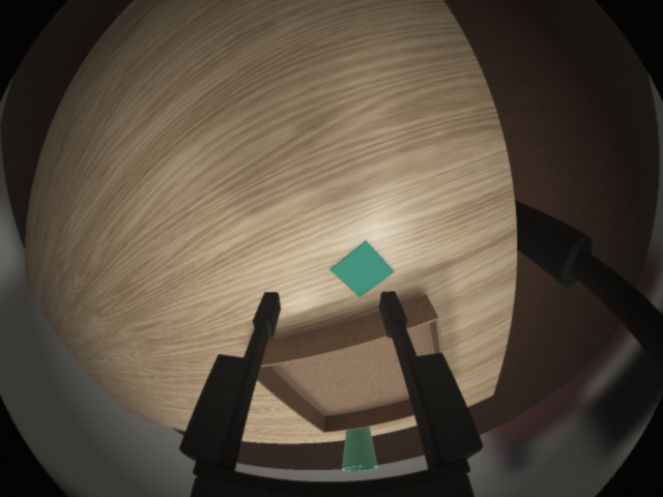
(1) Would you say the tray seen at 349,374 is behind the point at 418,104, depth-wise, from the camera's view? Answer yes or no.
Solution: yes
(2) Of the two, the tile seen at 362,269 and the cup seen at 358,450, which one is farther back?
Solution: cup
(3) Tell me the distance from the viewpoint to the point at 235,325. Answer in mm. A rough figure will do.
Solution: 258
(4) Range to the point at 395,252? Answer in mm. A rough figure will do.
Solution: 211
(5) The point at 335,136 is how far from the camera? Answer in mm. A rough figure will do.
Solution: 168
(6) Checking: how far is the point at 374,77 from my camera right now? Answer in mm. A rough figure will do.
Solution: 145
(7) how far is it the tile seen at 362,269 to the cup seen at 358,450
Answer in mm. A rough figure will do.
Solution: 368
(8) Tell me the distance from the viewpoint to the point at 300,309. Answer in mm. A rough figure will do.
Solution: 242
